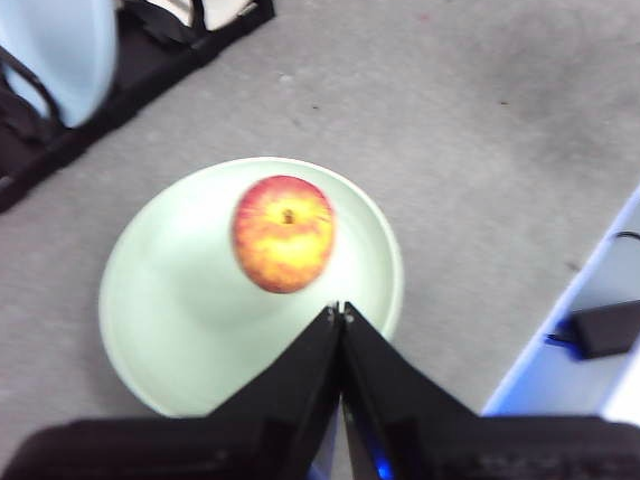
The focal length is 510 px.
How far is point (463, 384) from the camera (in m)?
0.325
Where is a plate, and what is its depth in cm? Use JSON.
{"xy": [165, 306], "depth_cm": 35.6}
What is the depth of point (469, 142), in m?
0.430
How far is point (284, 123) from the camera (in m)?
0.451
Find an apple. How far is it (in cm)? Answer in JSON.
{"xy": [284, 233], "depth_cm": 31.2}
